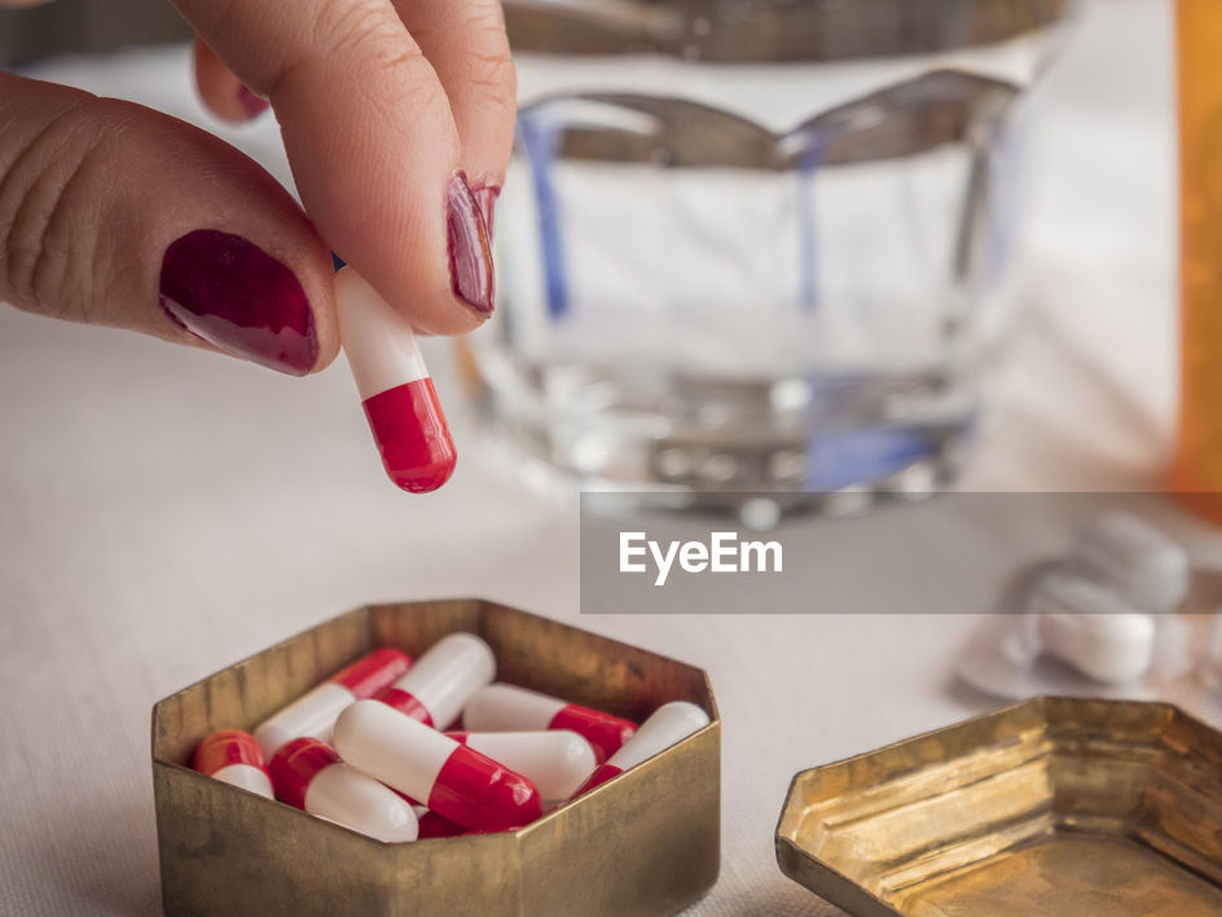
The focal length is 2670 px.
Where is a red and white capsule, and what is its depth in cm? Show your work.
Position in the image: (394, 387)
Edge pixels: (347, 270), (435, 490)
Apparent span = √((435 - 347)² + (490 - 270)²) = 237 px
True span ≈ 1.8 cm
Depth = focal length · true span / apparent span = 2670 · 1.8 / 237 = 20.3 cm
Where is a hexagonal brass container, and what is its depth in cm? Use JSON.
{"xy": [1081, 852], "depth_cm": 21.5}
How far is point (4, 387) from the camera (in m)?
0.316
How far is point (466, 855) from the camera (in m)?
0.192
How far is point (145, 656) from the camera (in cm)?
25.4
